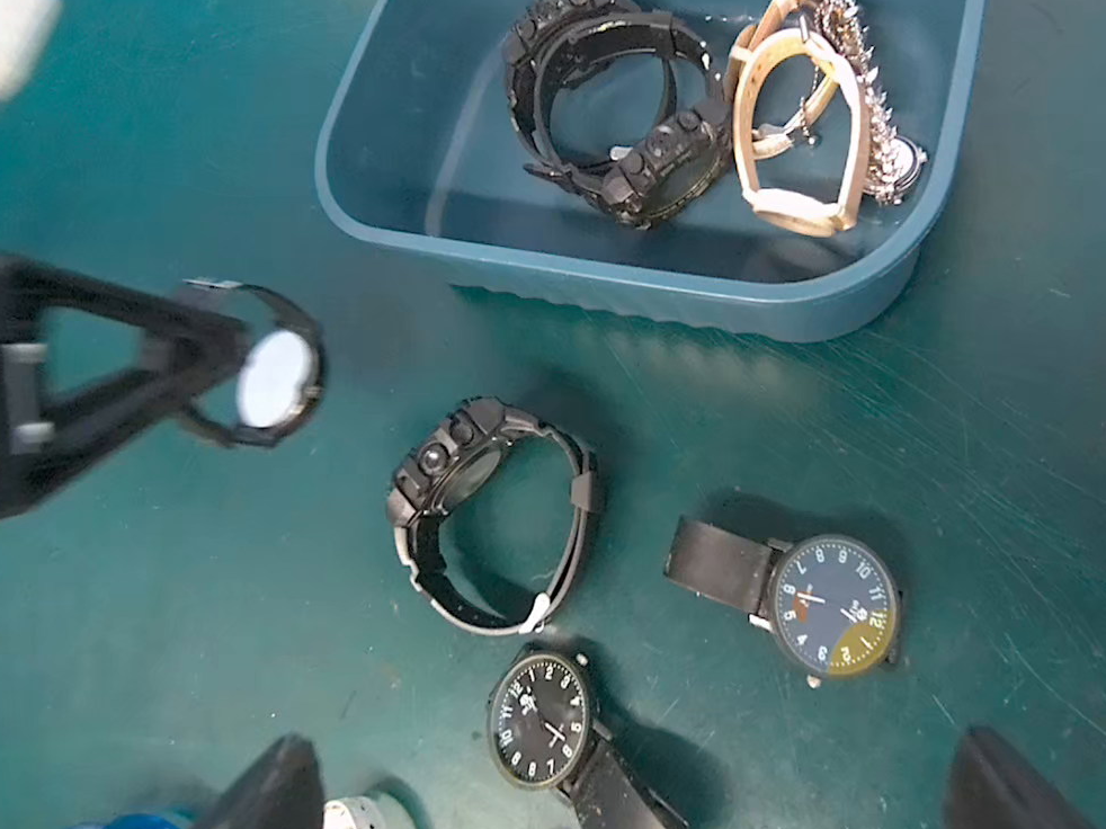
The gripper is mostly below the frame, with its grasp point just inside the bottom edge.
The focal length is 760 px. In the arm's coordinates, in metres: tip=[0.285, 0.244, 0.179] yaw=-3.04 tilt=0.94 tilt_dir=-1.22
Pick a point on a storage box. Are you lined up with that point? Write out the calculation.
Storage box: at (663, 290)
Where the gripper would land if lowered straight down: (788, 769)
Gap right in the image ≈ -0.019 m
Gap up in the image ≈ 0.130 m
Image right, in the arm's axes = (cos(yaw), sin(yaw)) = (cos(-3.04), sin(-3.04)) = (-0.995, -0.101)
Image up, in the arm's axes = (-sin(yaw), cos(yaw)) = (0.101, -0.995)
Move = gap right * image right + gap up * image up = -0.019 * (-0.995, -0.101) + 0.130 * (0.101, -0.995) = (0.032, -0.127) m
Goal = tip + move = (0.285, 0.244) + (0.032, -0.127) = (0.317, 0.117) m
Distance to move = sqrt(0.032^2 + (-0.127)^2) = 0.131 m
Lined up (within 0.02 m)? 0.131 >= 0.02, so no
